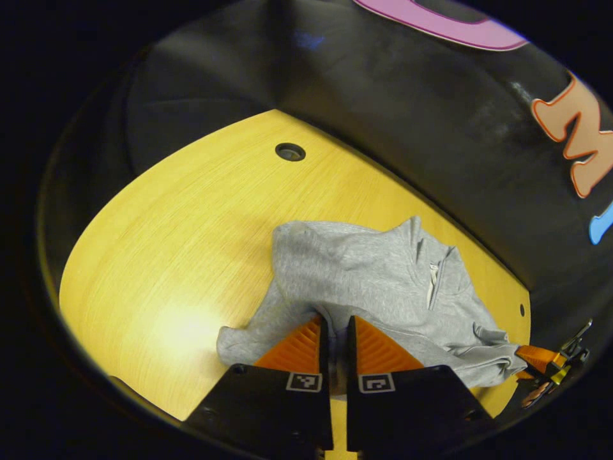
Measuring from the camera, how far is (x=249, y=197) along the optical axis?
0.25m

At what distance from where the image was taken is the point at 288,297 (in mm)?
184

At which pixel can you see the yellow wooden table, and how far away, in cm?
[189,243], 19.7 cm

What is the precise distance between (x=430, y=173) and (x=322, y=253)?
26.8 cm

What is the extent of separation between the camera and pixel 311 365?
7.7 centimetres

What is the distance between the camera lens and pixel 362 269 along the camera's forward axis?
0.23m

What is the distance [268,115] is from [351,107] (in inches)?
7.12

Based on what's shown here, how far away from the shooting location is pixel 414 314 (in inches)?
8.20

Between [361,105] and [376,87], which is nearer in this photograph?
[376,87]

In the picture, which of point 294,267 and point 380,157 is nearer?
point 294,267

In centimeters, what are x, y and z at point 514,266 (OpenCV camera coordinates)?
(58.1, 11.8, 34.1)

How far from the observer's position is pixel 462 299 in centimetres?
23.7

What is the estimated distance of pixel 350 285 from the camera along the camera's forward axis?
212mm

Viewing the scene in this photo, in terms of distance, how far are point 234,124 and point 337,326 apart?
1.301ft

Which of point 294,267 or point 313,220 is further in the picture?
point 313,220

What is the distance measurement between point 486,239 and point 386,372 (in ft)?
1.58

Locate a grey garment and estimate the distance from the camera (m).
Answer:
(368, 275), 0.226 m

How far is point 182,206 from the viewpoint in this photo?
21.6cm

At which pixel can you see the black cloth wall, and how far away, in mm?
(444,147), 251 mm

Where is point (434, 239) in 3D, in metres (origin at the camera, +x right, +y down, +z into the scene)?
(0.214, 0.018, 0.295)
